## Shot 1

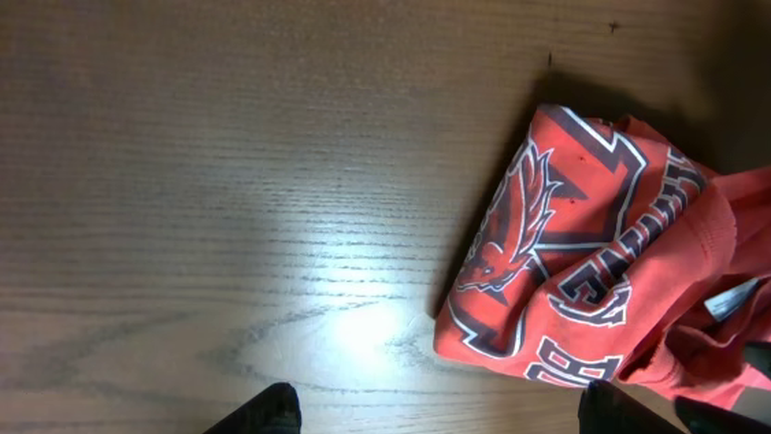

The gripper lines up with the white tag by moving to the right.
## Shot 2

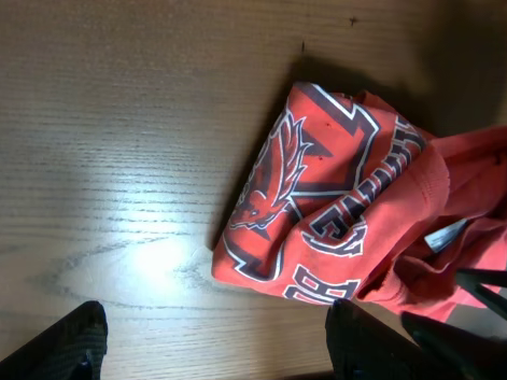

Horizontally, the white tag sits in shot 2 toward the right.
